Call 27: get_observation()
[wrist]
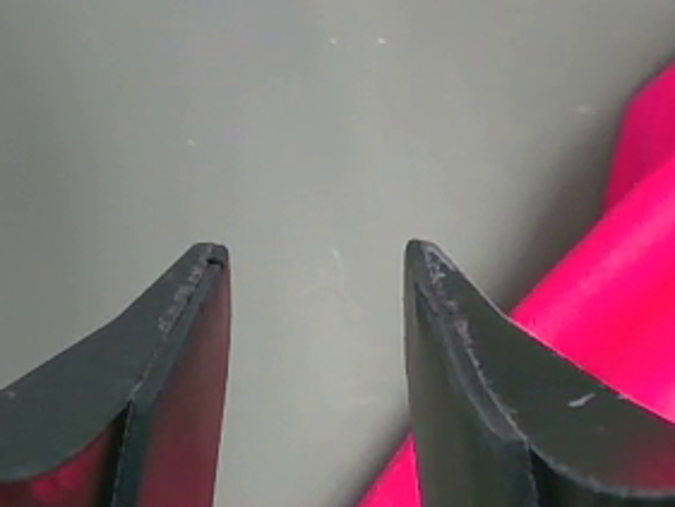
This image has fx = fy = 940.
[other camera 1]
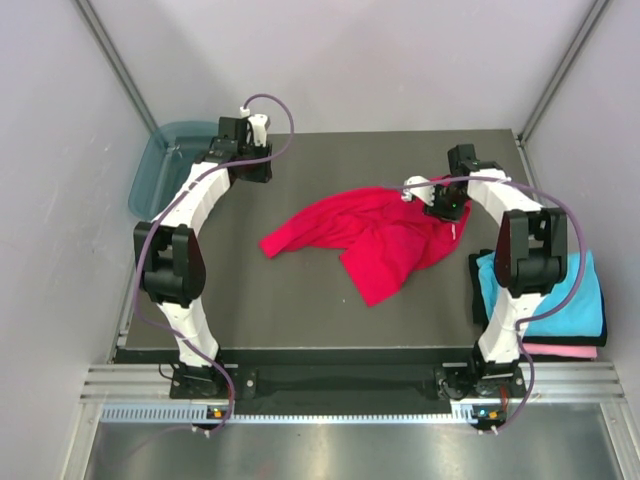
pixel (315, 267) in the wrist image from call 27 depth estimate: 292 mm
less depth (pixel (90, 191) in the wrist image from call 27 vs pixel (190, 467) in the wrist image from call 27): Pixel (190, 467) in the wrist image from call 27
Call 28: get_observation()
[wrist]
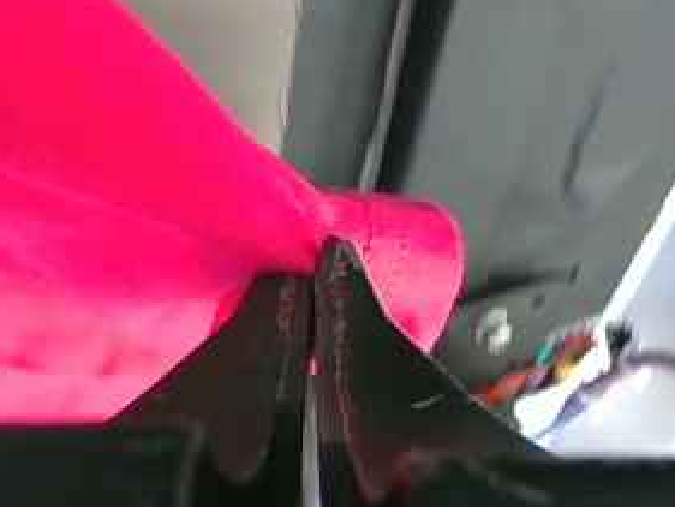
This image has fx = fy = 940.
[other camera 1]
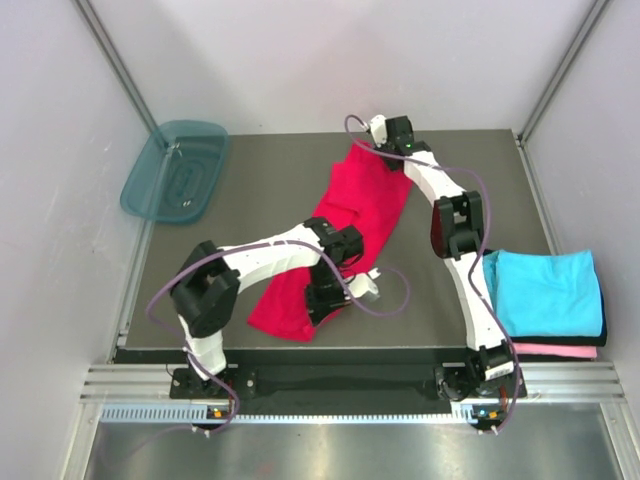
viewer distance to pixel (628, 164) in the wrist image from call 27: 285 mm
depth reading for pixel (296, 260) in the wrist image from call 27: 291 mm
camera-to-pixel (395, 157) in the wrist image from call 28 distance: 264 mm
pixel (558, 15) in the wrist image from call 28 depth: 239 mm
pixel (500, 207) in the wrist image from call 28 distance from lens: 297 mm
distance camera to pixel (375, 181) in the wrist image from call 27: 288 mm
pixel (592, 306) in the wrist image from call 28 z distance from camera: 379 mm
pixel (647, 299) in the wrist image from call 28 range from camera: 404 mm
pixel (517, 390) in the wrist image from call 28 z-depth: 396 mm
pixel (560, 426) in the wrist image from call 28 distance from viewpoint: 459 mm
